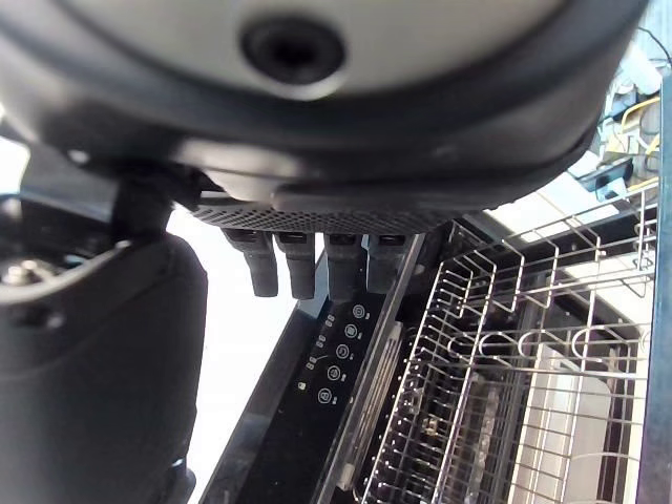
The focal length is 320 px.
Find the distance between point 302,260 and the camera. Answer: about 16.2cm
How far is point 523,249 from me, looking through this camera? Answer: about 40.5cm
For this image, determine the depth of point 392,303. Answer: about 35.3cm
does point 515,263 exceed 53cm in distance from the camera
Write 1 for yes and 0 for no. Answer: 0
